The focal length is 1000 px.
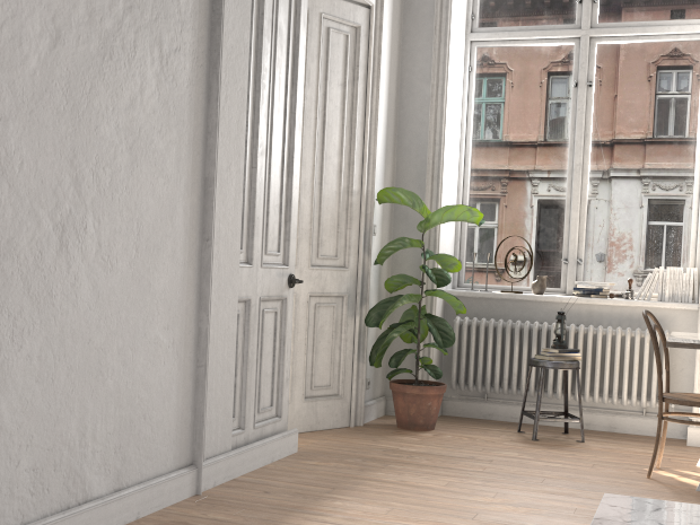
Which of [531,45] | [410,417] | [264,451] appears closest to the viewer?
[264,451]

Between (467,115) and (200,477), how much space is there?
4.13m

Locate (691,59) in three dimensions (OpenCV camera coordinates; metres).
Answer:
(2.42, -1.44, 7.24)

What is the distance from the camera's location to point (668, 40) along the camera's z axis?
728 centimetres

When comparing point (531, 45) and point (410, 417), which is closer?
point (410, 417)

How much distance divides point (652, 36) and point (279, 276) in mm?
3555

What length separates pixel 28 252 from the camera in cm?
338

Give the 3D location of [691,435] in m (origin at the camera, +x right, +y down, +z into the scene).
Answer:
(2.27, 1.15, 6.68)

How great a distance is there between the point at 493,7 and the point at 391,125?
1.32m

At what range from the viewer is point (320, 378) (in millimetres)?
6527

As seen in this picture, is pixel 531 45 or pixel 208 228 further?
pixel 531 45

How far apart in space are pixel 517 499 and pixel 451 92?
11.5 ft

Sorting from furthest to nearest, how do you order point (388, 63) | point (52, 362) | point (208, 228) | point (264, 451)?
point (388, 63) → point (264, 451) → point (208, 228) → point (52, 362)

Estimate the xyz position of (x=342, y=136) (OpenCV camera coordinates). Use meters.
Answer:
(-0.05, -0.83, 6.60)

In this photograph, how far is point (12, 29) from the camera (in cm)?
327

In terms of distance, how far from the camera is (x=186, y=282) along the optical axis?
175 inches

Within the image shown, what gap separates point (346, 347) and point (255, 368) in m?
1.49

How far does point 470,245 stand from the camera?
7.73 meters

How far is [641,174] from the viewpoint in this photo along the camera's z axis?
733 cm

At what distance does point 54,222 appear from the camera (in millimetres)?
3518

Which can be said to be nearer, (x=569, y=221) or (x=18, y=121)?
(x=18, y=121)

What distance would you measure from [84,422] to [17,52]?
1372 mm

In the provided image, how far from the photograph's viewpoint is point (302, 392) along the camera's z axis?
6377mm
